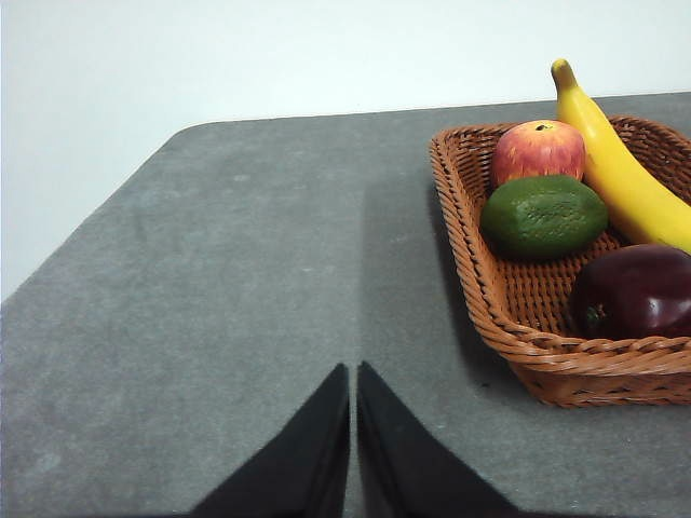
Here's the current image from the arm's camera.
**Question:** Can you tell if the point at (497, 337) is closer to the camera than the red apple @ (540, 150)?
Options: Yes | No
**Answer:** Yes

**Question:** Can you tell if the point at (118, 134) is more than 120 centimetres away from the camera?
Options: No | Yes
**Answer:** No

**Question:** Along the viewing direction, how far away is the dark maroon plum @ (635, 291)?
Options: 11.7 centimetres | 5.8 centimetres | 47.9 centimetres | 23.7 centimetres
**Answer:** 23.7 centimetres

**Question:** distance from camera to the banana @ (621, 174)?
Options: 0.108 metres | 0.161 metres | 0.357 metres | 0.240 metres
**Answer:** 0.357 metres

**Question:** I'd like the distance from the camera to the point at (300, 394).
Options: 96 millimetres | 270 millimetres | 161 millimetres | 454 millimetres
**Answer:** 270 millimetres

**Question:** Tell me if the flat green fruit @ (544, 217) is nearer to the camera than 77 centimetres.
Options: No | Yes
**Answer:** Yes

